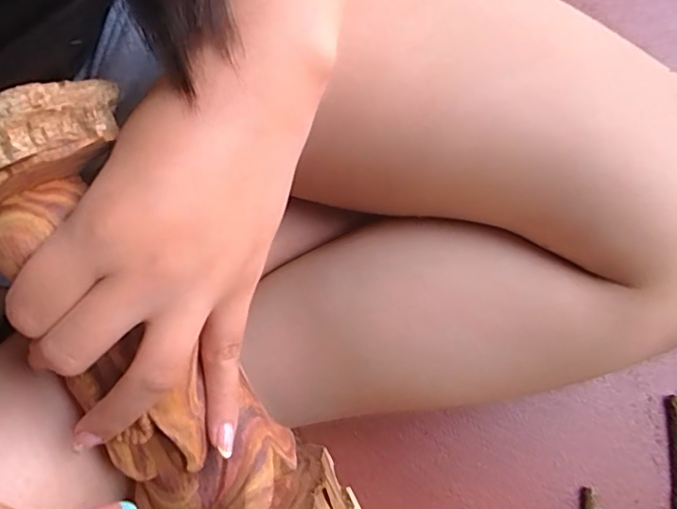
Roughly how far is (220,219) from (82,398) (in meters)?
0.10

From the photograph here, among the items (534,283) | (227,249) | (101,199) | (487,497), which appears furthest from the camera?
(487,497)

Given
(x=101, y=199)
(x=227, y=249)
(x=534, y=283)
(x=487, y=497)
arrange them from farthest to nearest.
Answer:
(x=487, y=497) → (x=534, y=283) → (x=227, y=249) → (x=101, y=199)

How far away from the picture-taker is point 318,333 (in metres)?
0.28

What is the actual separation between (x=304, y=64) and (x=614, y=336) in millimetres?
185

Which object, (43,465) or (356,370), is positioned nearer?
(43,465)

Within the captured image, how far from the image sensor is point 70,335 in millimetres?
179

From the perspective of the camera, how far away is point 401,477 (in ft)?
1.15

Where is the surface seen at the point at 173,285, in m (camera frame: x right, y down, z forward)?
(-0.057, 0.011, 0.185)

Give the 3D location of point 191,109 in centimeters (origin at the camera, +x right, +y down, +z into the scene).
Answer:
(-5.0, -4.9, 18.6)

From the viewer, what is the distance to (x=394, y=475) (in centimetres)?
35.2

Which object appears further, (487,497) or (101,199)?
(487,497)

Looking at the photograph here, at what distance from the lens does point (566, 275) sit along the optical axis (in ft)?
0.85

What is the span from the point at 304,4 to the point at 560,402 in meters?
0.30

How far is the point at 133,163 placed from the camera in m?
0.18

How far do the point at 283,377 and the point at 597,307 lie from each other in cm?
15.3

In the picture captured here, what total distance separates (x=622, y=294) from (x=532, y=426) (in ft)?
0.49

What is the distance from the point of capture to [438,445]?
0.36m

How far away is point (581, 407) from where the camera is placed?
1.246 ft

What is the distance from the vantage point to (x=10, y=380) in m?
0.22

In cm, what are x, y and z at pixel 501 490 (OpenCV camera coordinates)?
(10.5, 15.3, 35.9)

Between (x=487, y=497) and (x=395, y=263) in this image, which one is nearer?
(x=395, y=263)

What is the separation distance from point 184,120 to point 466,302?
149 millimetres
